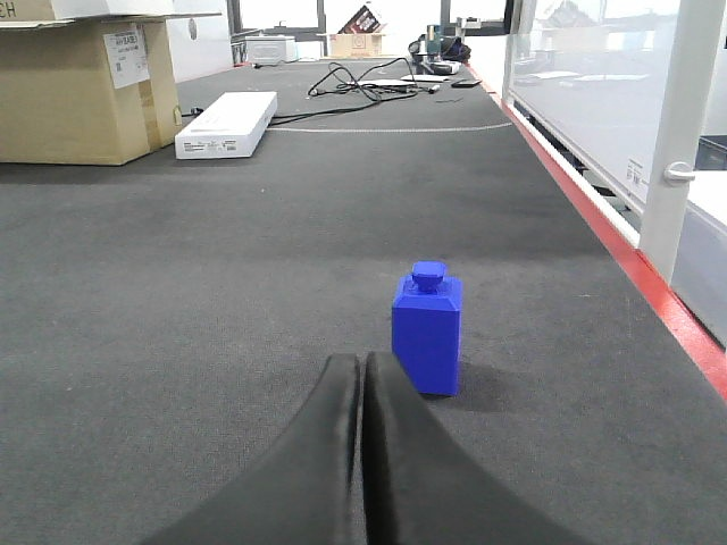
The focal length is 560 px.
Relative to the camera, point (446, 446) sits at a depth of 8 cm.
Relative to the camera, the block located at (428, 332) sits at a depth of 38 cm.
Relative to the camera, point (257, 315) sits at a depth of 52 cm.
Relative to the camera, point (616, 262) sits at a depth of 60 cm.
